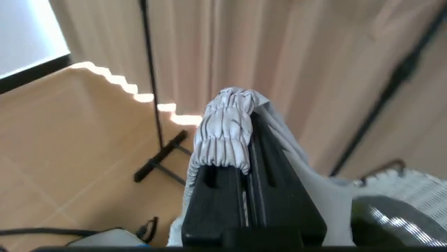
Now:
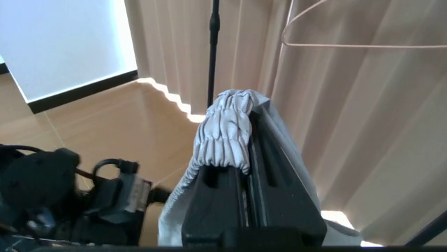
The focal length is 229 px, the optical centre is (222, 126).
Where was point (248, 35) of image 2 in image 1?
[182, 0]
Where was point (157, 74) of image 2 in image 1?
[94, 57]
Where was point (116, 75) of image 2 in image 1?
[44, 62]
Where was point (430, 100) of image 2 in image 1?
[347, 46]
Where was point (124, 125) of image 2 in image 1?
[65, 115]
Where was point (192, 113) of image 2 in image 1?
[139, 92]
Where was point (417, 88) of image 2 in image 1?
[336, 37]
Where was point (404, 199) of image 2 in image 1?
[337, 140]
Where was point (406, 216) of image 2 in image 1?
[340, 154]
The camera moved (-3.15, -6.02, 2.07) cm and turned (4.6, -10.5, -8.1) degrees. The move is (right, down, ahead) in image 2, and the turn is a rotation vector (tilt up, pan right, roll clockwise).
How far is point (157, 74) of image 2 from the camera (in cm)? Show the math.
In image 1: (94, 57)
Lens distortion: small
Without the rotation = (94, 57) rotated by (-4.6, 10.5, 8.1) degrees = (155, 68)
Parallax in y = 68 - 74 = -6 px, too small to triangulate
Depth ~ 158.6 cm
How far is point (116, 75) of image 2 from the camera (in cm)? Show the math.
In image 1: (44, 62)
Lens distortion: small
Without the rotation = (44, 62) rotated by (-4.6, 10.5, 8.1) degrees = (114, 69)
Parallax in y = 69 - 75 = -6 px, too small to triangulate
Depth ~ 201.8 cm
